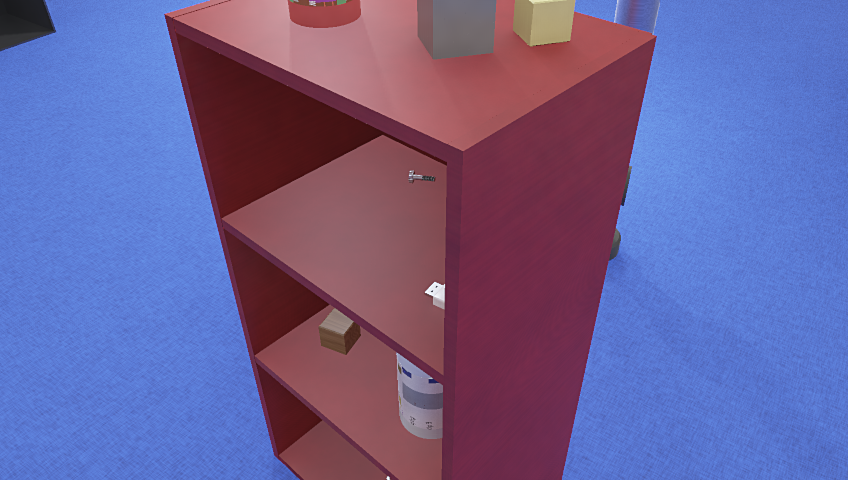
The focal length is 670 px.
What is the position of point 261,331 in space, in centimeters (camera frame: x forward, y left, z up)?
(70.5, 17.0, -9.6)

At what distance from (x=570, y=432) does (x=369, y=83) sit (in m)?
0.480

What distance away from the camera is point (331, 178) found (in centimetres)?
64.9

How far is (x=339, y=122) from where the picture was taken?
65.9 cm

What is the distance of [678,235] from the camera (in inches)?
46.29

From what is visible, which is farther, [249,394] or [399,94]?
[249,394]

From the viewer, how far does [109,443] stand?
2.798 feet

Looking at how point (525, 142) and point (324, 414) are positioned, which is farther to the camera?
point (324, 414)

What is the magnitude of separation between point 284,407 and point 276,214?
0.291 m

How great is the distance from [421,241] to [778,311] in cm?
71.6

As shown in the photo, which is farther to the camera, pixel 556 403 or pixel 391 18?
pixel 556 403

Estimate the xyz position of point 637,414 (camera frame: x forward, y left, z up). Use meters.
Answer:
(0.882, -0.279, -0.228)

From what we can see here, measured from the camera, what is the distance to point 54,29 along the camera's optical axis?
1.920 m

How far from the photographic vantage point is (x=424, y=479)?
1.961ft

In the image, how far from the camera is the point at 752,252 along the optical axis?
44.82 inches

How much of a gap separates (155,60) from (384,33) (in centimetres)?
150.8

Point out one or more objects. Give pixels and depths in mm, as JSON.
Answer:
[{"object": "block", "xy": [338, 332], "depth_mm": 695}]

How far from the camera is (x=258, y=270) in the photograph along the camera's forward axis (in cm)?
66.3
